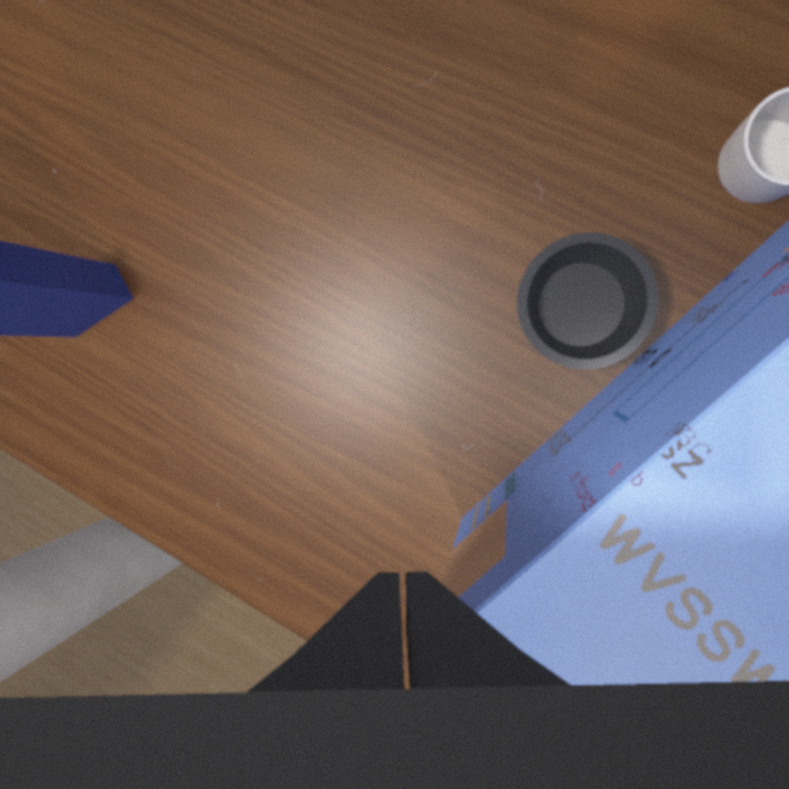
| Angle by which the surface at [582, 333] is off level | 0 deg |
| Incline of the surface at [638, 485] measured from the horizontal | 1 deg |
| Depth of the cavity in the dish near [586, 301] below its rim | 0.02 m |
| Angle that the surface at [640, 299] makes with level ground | 74 deg |
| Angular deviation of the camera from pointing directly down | 12 deg |
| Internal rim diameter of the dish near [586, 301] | 0.04 m |
